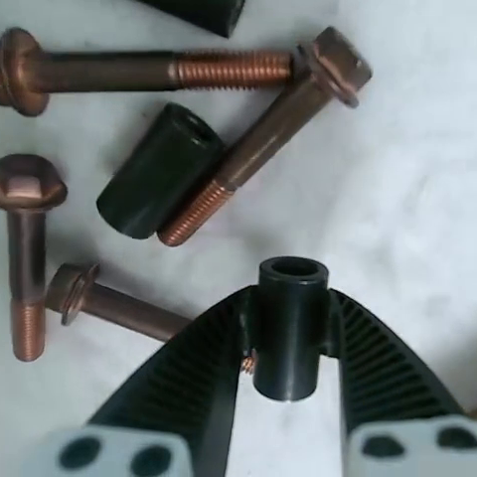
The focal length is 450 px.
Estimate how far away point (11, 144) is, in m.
0.13
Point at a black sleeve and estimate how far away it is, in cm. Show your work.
Pixel: (291, 333)
Endpoints: (291, 256), (291, 400)
Apparent span = 400 - 256 = 144 px
True span ≈ 4.0 cm
Distance from the camera = focal length × true span / apparent span = 450 × 4.0 / 144 = 12.5 cm
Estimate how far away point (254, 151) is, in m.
0.12
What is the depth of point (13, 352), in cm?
15.3
